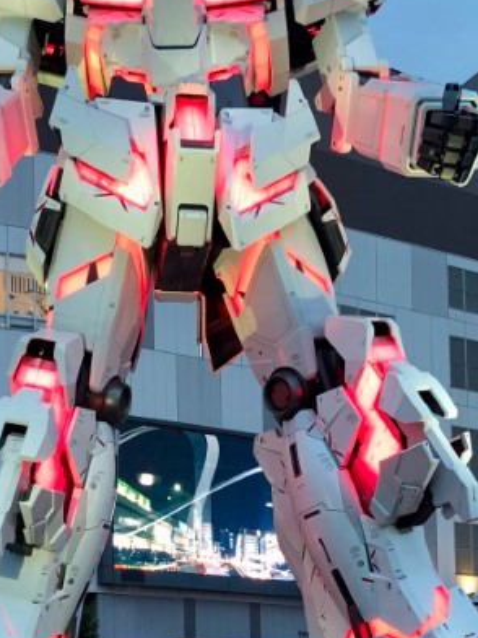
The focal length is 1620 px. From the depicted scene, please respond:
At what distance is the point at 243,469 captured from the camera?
55.3 metres

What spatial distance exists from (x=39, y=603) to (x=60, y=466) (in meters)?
1.18

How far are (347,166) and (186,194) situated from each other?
45.1m

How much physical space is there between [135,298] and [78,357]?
804 millimetres

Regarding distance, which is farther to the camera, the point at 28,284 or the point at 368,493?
the point at 28,284

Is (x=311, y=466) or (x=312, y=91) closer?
(x=311, y=466)

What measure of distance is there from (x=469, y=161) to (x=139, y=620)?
41.8 meters

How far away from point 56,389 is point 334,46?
13.0 feet

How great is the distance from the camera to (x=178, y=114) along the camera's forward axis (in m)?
14.1

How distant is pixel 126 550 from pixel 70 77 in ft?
127

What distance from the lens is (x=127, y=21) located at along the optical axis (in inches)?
570

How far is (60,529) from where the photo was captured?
44.8 ft

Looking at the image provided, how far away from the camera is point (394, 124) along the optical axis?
14.1m

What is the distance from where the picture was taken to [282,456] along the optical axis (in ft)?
47.5

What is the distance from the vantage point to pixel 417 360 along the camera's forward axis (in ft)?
195

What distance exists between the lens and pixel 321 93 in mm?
15176

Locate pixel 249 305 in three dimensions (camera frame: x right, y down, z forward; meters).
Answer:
(0.10, -0.12, 14.69)

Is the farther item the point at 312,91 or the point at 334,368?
the point at 312,91

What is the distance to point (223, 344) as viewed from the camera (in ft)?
50.6

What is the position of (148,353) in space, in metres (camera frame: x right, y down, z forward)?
(-2.95, 1.14, 52.96)

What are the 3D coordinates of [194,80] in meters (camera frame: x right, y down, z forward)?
(-0.39, -2.07, 14.16)
